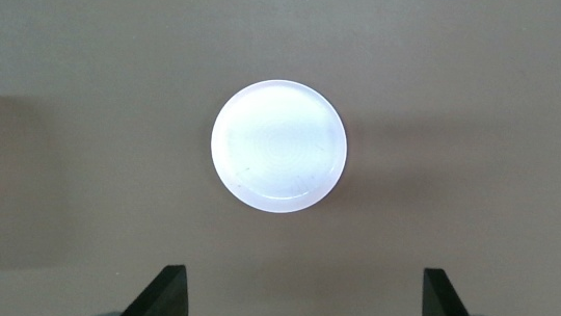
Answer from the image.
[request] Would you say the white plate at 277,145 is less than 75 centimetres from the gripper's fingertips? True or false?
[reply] True
